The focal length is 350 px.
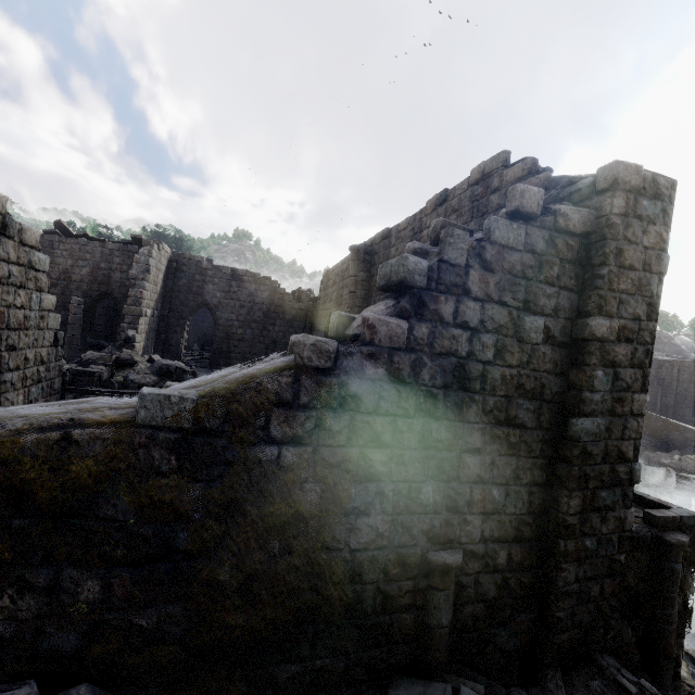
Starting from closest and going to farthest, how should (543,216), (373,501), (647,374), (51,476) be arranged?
1. (51,476)
2. (373,501)
3. (543,216)
4. (647,374)

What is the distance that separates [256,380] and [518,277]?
3776 millimetres

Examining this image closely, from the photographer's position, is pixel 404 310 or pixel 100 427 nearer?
pixel 100 427

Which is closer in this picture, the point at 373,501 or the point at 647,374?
the point at 373,501

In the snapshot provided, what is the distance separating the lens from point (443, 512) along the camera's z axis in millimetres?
4656

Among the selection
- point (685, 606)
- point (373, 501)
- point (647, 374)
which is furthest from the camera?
point (685, 606)

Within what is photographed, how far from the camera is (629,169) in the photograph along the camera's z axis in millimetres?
4914

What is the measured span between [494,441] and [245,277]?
67.2 ft

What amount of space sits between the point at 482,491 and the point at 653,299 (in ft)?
12.7

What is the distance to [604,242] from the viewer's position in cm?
493

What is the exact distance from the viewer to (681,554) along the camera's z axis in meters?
5.87

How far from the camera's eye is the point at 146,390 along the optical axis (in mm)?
3496

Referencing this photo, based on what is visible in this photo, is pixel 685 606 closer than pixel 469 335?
No

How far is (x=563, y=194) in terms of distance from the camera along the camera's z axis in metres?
5.66

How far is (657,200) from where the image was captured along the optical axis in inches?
203

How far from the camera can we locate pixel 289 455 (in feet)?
12.9

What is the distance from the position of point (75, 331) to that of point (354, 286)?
14.1 m

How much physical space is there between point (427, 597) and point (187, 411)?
12.9ft

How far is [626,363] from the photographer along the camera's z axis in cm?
512

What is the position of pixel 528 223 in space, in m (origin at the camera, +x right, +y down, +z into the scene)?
(2.52, -1.74, 4.85)

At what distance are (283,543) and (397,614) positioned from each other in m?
1.89

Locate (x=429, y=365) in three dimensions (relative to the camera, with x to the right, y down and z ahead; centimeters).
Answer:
(106, 23, 450)

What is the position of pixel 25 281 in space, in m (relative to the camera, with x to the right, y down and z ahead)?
(-6.49, -1.32, 7.01)
